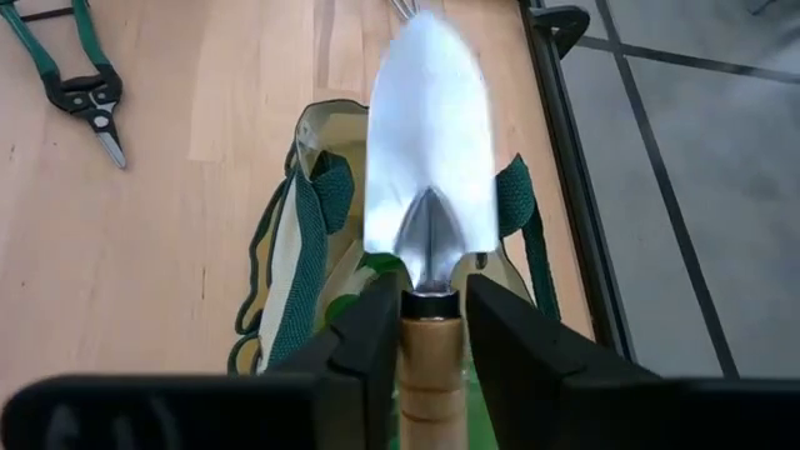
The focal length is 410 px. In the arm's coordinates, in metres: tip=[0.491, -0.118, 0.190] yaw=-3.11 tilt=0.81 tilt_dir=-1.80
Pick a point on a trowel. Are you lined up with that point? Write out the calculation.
Trowel: pixel (428, 164)
Where the gripper would land if lowered vertically: (437, 293)
Offset right in the image ≈ -0.008 m
Offset up in the image ≈ 0.029 m
Image right, in the arm's axes = (cos(yaw), sin(yaw)) = (cos(-3.11), sin(-3.11)) = (-1.000, -0.032)
Image up, in the arm's axes = (-sin(yaw), cos(yaw)) = (0.032, -1.000)
Move = offset right × image right + offset up × image up = -0.008 × (-1.000, -0.032) + 0.029 × (0.032, -1.000) = (0.009, -0.029) m
New position = tip + move = (0.491, -0.118) + (0.009, -0.029) = (0.500, -0.147) m
Length of the move = √(0.009² + (-0.029)²) = 0.030 m
Lined up (within 0.02 m)? 0.030 ≥ 0.02, so no
